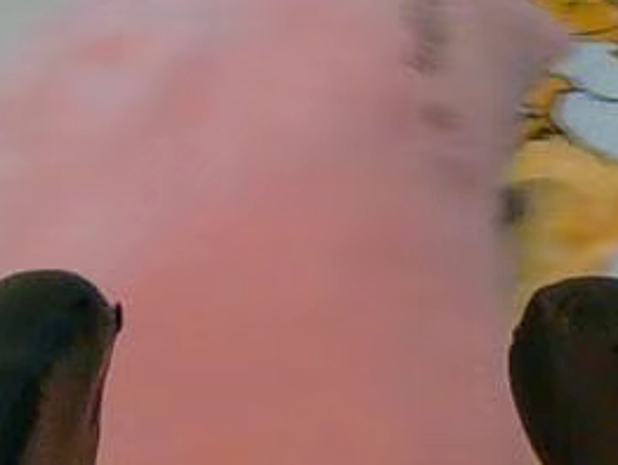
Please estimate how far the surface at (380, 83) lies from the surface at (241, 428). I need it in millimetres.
131 mm.
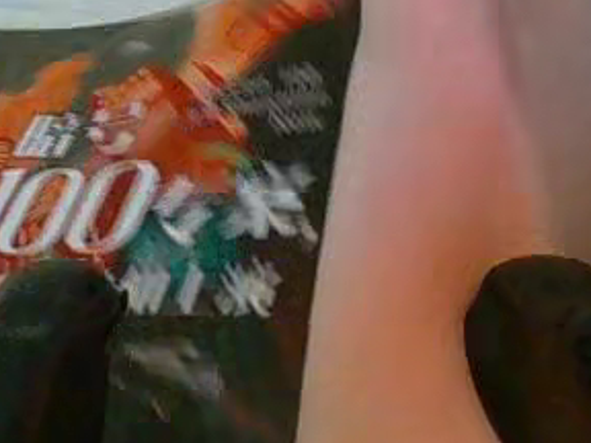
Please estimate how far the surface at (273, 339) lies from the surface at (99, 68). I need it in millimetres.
102 mm.
